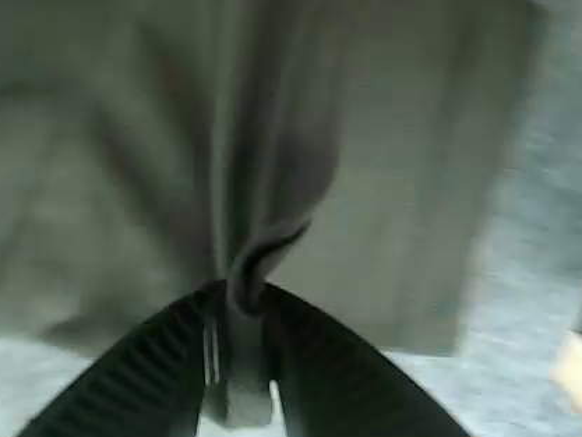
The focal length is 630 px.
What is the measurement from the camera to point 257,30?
156 millimetres

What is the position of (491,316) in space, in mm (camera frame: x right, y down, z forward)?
(67, 32, 214)

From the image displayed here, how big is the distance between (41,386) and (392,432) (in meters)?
0.165

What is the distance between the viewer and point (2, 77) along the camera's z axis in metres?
0.160

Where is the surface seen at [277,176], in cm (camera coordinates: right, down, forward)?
(-0.4, -1.1, 17.0)

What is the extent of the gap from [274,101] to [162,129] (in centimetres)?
3.1

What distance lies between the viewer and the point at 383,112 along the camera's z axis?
182mm

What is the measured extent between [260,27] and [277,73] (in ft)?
0.040

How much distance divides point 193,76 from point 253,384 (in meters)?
0.081

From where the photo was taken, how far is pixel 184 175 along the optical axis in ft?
0.571

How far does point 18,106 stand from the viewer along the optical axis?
6.43 inches

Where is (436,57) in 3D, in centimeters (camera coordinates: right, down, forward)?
(4.1, -4.5, 17.6)

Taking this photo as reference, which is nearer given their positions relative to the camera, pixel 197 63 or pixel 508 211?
pixel 197 63

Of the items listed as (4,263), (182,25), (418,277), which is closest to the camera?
(182,25)

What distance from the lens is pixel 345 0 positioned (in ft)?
0.519

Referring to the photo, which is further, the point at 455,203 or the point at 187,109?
the point at 455,203

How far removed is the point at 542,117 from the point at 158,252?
0.119 m

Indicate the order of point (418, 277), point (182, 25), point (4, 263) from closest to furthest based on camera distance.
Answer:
1. point (182, 25)
2. point (4, 263)
3. point (418, 277)

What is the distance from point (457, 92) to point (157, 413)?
5.03 inches

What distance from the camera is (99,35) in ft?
0.518

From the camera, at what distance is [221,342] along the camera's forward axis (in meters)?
0.124

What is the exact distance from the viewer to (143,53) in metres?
0.160
